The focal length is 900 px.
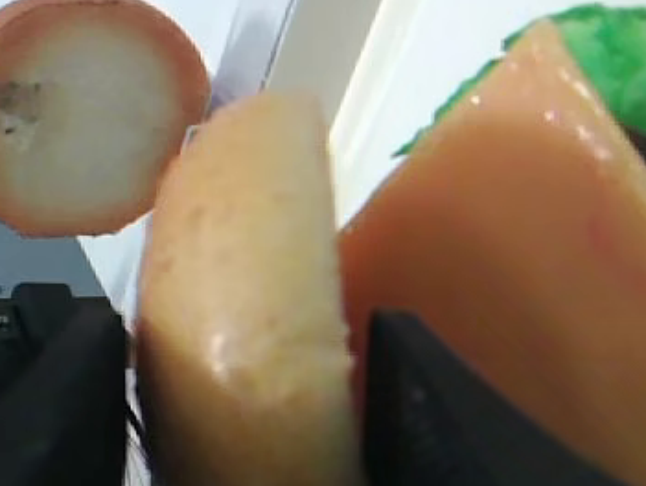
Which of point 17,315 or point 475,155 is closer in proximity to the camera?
point 475,155

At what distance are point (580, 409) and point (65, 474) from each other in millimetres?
79

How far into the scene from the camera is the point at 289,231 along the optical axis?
0.109 meters

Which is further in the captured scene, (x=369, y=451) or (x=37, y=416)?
(x=369, y=451)

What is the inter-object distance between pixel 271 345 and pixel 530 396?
58 mm

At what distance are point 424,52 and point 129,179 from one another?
0.126 metres

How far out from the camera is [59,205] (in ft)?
1.028

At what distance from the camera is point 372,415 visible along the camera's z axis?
0.384ft

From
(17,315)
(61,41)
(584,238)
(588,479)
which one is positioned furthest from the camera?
(17,315)

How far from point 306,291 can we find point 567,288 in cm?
5.1

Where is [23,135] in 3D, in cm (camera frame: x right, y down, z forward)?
(-10.1, -3.6, 29.5)

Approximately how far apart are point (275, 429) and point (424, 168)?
0.075m

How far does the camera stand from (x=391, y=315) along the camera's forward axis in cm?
11.8

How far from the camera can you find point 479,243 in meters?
0.153

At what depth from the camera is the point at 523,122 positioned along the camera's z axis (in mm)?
146

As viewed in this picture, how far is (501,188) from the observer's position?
149mm

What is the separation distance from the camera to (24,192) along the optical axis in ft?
0.999

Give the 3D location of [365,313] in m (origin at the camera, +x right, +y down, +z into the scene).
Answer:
(0.008, 0.014, 0.175)

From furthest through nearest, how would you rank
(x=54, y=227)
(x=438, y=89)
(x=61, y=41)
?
(x=54, y=227) > (x=61, y=41) > (x=438, y=89)

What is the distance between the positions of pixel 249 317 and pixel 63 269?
0.960 metres

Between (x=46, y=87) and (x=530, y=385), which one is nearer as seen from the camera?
(x=530, y=385)

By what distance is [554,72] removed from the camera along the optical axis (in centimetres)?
14.1

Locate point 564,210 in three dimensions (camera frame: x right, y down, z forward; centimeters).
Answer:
(3.6, -0.5, 14.0)
